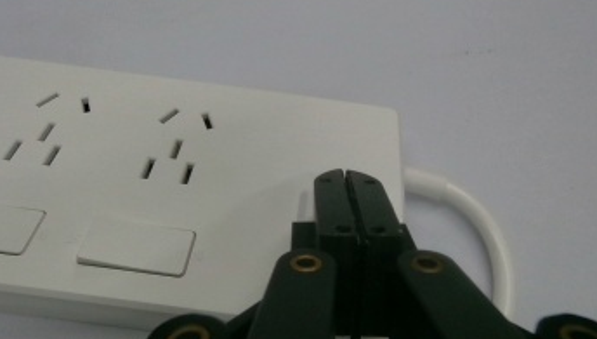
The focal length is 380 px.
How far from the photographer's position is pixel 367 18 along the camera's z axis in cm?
22.5

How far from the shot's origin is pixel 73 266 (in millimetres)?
101

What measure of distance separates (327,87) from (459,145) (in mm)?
68

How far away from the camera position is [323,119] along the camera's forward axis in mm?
140

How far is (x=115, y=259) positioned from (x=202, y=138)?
4.8 centimetres

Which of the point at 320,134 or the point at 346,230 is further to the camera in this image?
the point at 320,134

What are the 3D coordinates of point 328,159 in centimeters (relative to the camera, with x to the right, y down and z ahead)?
(1.0, -0.3, 12.9)

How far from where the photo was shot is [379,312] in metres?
0.078

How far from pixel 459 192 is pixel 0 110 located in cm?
16.7

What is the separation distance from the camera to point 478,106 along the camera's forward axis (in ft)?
0.608

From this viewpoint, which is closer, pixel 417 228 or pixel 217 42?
pixel 417 228

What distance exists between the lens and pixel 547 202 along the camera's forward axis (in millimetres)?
154

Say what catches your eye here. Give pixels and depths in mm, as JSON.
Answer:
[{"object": "strip", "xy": [111, 174], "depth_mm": 119}]

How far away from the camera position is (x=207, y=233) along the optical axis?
0.109 metres

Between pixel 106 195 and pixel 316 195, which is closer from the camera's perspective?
pixel 316 195

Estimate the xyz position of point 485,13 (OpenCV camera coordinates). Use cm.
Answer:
(11.7, -9.8, 23.7)

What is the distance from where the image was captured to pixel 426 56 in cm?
20.6
